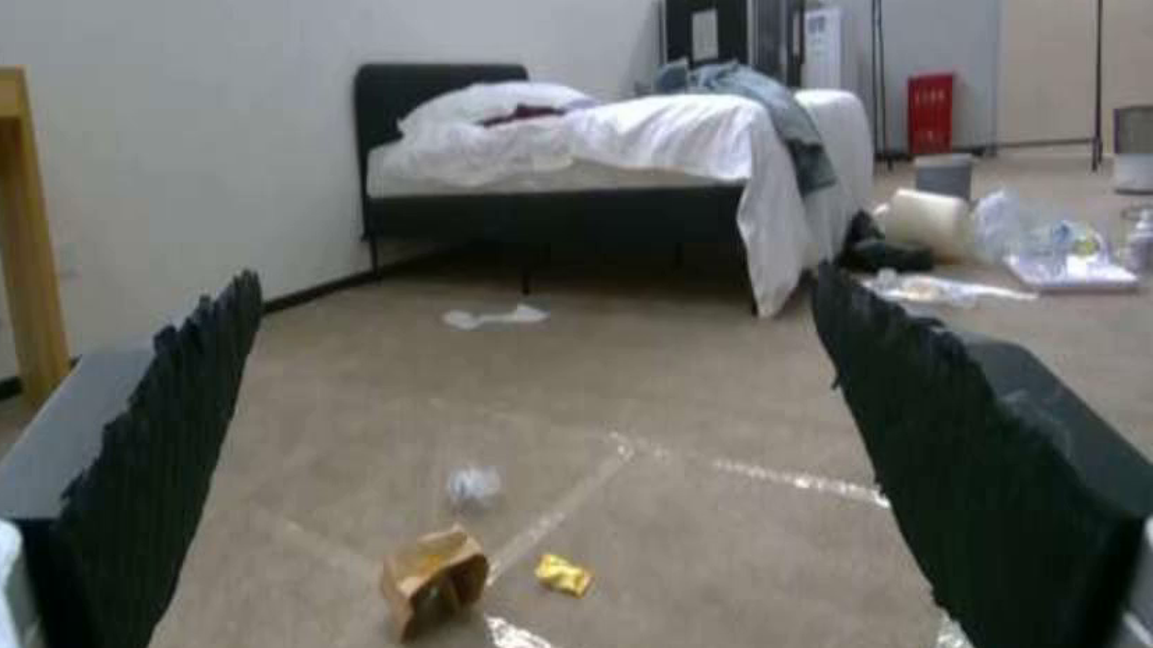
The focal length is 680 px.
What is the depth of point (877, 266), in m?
2.573
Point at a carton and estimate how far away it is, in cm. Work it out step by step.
Position in the image: (431, 579)
Opposite edges: (387, 604), (483, 551)
Apparent span = sqrt((483 - 387)**2 + (604 - 551)**2) = 110 px
Physical span ~ 15.1 cm
Depth = focal length * physical span / apparent span = 680 * 15.1 / 110 = 93.3 cm
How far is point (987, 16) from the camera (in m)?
5.429
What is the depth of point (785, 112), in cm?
229.8
